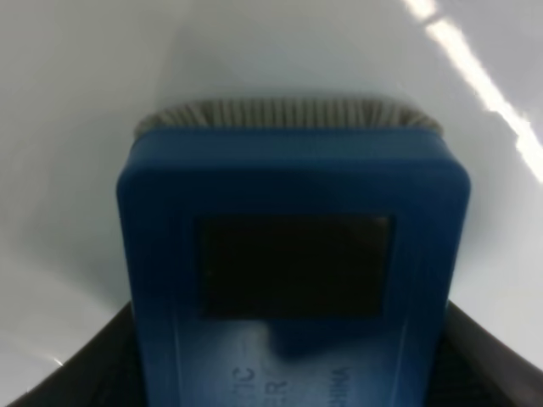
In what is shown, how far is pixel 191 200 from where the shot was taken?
0.078m

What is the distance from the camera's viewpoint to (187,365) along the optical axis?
91 mm

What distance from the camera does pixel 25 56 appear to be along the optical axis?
9.3cm

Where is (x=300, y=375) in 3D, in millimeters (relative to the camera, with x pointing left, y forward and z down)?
(-5, 93, 31)

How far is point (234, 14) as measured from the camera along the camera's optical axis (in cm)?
9.0

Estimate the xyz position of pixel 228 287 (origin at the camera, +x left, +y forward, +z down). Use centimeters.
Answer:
(0.7, 8.5, 1.4)

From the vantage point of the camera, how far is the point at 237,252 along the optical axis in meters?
0.082

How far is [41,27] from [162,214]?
0.136ft

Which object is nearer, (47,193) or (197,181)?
(197,181)

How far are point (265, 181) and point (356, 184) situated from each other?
0.014 m

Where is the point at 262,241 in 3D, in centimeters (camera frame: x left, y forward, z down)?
(0.2, 8.2, 0.6)

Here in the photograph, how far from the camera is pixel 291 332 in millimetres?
89

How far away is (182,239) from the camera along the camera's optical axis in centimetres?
8.1

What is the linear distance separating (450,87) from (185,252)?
58mm

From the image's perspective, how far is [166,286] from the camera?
8.5cm

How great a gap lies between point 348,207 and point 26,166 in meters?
0.065

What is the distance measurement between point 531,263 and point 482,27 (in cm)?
5.5

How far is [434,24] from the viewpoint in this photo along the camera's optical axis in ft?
0.302

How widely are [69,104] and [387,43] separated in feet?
0.195
